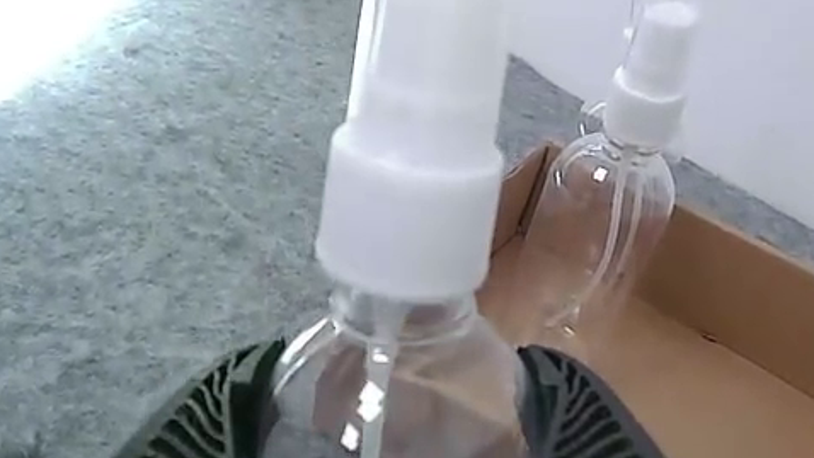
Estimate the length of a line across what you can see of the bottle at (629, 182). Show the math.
Actual span ≈ 4.0 cm
Opposite edges: (560, 155), (673, 200)
Apparent span = sqrt((673 - 560)^2 + (200 - 155)^2) = 122 px
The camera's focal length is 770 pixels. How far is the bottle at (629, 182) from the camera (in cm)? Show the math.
Depth = focal length * actual span / apparent span = 770 * 4.0 / 122 = 25.2 cm
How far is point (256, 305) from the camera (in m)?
0.297
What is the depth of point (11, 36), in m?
0.416
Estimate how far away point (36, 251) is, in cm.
29.6
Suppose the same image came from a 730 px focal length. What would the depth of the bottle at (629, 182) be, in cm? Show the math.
Depth = focal length * actual span / apparent span = 730 * 4.0 / 122 = 23.9 cm
